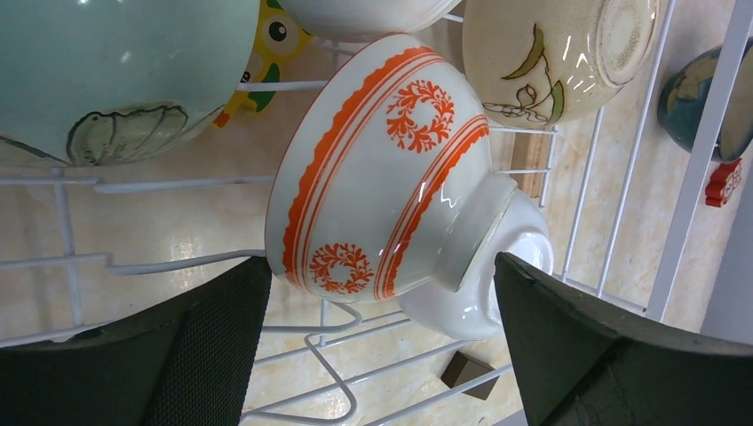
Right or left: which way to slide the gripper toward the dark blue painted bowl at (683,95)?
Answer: That's right.
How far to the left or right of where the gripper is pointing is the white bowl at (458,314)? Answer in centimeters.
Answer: Approximately 4.2 centimeters to the right.
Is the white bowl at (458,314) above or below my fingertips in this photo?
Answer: The white bowl at (458,314) appears below the fingertips in the photo.
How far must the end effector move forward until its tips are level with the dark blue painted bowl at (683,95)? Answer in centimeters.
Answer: Close to 25.7 centimeters.
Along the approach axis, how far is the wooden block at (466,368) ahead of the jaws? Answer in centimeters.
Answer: Around 2.9 centimeters to go.
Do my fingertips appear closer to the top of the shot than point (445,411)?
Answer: Yes.
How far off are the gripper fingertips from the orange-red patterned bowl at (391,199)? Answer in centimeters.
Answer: I estimate 4.2 centimeters.
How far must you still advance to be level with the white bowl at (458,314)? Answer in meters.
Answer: About 0.012 meters.
